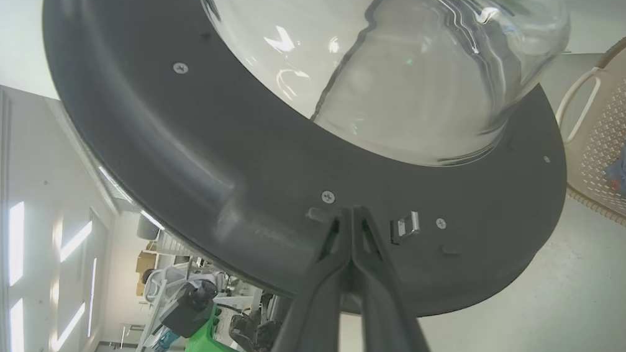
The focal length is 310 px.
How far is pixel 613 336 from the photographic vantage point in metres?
0.392

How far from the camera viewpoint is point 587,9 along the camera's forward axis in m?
0.357

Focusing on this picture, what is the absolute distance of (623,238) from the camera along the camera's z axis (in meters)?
0.422

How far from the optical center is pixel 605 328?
0.405m
